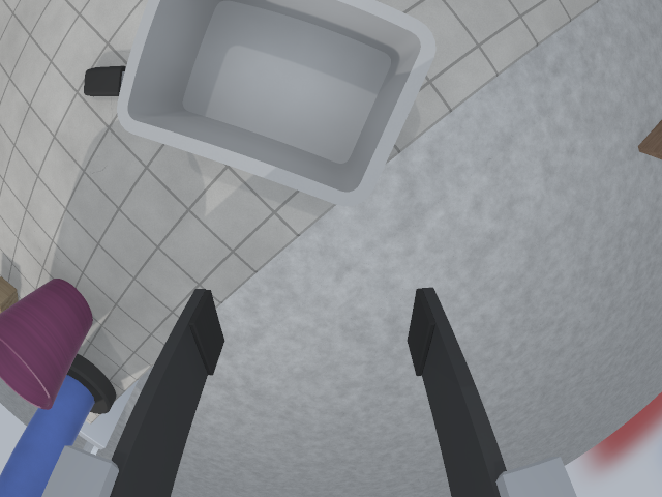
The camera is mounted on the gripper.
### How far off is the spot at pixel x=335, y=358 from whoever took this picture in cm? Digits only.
134.6

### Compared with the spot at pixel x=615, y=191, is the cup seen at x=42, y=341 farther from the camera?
Nope

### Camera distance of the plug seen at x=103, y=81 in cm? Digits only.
13.6

